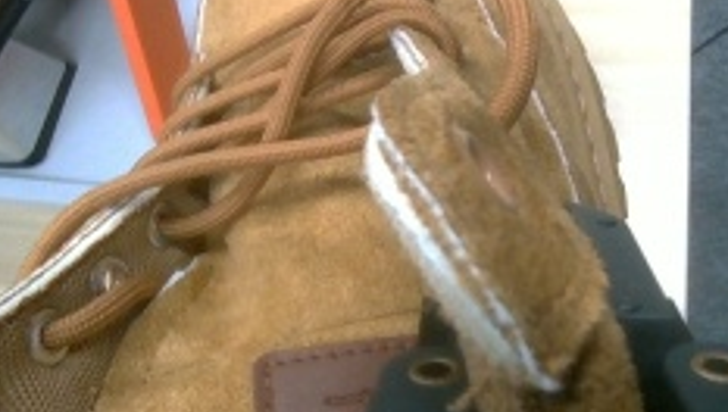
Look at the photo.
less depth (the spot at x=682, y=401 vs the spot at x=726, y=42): The spot at x=682, y=401
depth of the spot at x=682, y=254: 25 centimetres
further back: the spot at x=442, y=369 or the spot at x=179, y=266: The spot at x=179, y=266
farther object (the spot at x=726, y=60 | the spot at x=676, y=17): The spot at x=726, y=60
